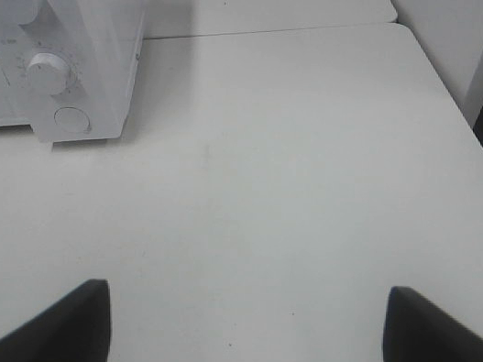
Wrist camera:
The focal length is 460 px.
gripper has to go right for the microwave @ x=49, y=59? -> No
How far forward along the tool axis does the microwave sit relative to the gripper's fingertips? Report lengths in millimeters. Digits only. -> 354
